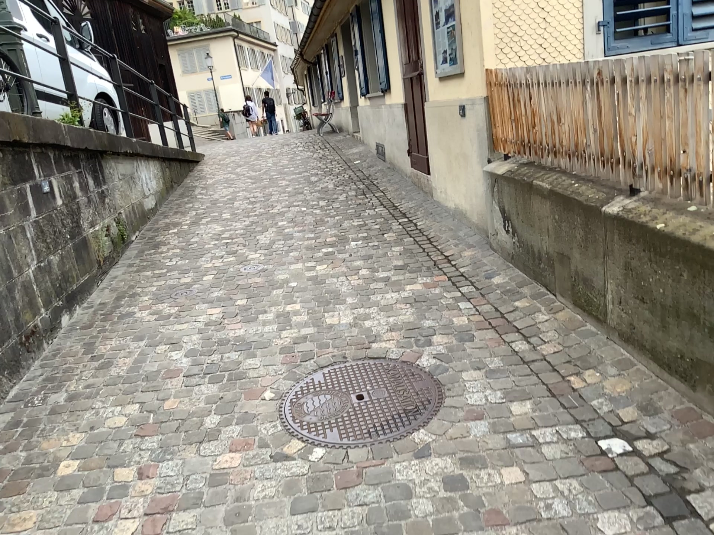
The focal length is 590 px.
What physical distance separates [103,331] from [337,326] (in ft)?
4.98

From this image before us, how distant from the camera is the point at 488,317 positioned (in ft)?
11.1

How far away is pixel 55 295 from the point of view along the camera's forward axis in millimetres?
3896

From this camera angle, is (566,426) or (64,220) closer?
(566,426)

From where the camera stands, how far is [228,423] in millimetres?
2609

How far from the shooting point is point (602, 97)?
8.68 feet

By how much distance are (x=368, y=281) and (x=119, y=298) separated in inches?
72.3

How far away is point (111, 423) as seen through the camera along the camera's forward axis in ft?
8.85

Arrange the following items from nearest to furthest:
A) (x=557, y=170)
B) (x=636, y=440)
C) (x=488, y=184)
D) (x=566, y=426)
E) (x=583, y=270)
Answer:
1. (x=636, y=440)
2. (x=566, y=426)
3. (x=583, y=270)
4. (x=557, y=170)
5. (x=488, y=184)

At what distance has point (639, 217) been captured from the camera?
2404 mm

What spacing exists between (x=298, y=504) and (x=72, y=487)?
919 millimetres

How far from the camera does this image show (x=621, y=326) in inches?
105

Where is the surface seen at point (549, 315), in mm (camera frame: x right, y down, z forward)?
(1084, 257, 3240)

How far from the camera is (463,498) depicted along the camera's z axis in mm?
2000

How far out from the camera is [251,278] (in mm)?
4469

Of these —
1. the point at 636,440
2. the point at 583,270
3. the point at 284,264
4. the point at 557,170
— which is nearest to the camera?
the point at 636,440

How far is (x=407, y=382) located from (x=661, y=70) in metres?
1.67

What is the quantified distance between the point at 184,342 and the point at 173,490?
54.2 inches

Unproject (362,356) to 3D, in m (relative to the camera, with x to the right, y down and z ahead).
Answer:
(0.06, 0.46, 3.10)

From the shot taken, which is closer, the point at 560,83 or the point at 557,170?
the point at 560,83

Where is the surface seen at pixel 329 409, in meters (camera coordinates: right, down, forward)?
(-0.10, 0.63, 2.64)

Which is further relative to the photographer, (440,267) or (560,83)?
(440,267)

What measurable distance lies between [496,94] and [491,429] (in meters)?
2.33
